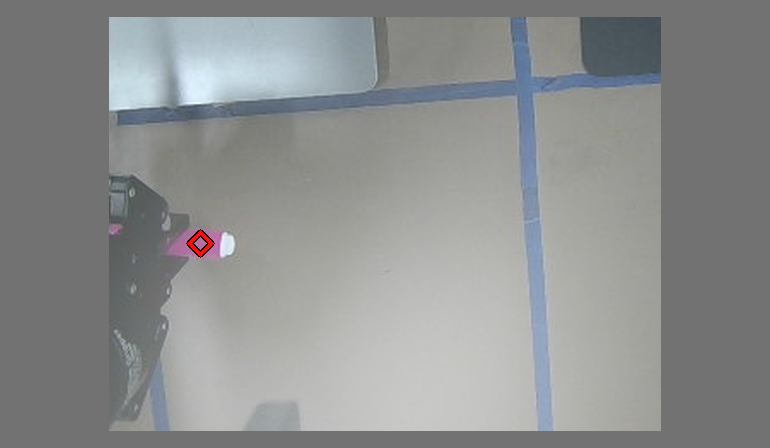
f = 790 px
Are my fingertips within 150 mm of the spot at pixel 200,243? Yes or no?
No
